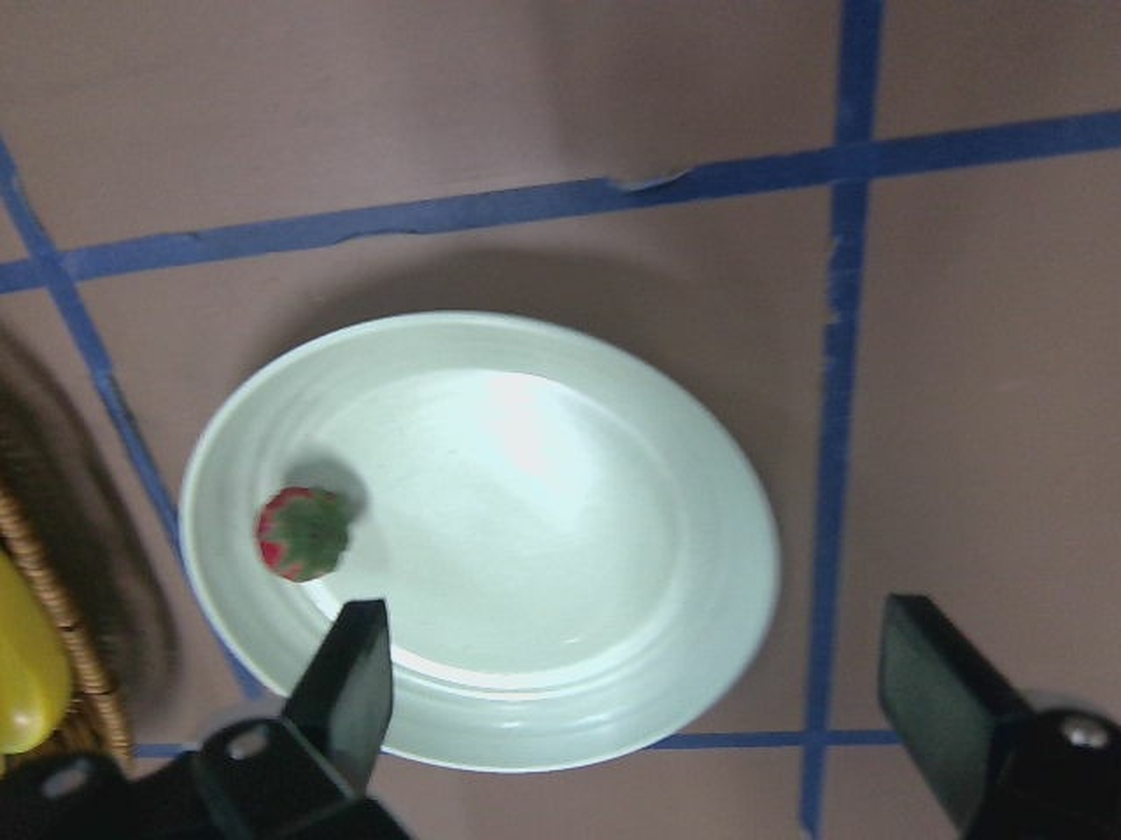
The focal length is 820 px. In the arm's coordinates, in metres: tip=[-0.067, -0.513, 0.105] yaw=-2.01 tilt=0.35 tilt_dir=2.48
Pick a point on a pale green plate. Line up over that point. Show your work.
Pale green plate: at (563, 508)
Going straight down, the gripper lands at: (644, 390)
Offset right in the image ≈ -0.026 m
Offset up in the image ≈ -0.053 m
Image right, in the arm's axes = (cos(yaw), sin(yaw)) = (cos(-2.01), sin(-2.01)) = (-0.425, -0.905)
Image up, in the arm's axes = (-sin(yaw), cos(yaw)) = (0.905, -0.425)
Move = offset right × image right + offset up × image up = -0.026 × (-0.425, -0.905) + (-0.053) × (0.905, -0.425) = (-0.037, 0.046) m
Goal = tip + move = (-0.067, -0.513) + (-0.037, 0.046) = (-0.104, -0.467) m
Length of the move = √((-0.037)² + 0.046²) = 0.059 m
Already lined up (within 0.02 m)? 0.059 ≥ 0.02, so no
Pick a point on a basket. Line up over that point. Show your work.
Basket: at (81, 650)
Going straight down, the gripper lands at: (644, 390)
Offset right in the image ≈ -0.193 m
Offset up in the image ≈ -0.099 m
Image right, in the arm's axes = (cos(yaw), sin(yaw)) = (cos(-2.01), sin(-2.01)) = (-0.425, -0.905)
Image up, in the arm's axes = (-sin(yaw), cos(yaw)) = (0.905, -0.425)
Move = offset right × image right + offset up × image up = -0.193 × (-0.425, -0.905) + (-0.099) × (0.905, -0.425) = (-0.008, 0.217) m
Goal = tip + move = (-0.067, -0.513) + (-0.008, 0.217) = (-0.075, -0.296) m
Length of the move = √((-0.008)² + 0.217²) = 0.217 m
Already lined up (within 0.02 m)? 0.217 ≥ 0.02, so no
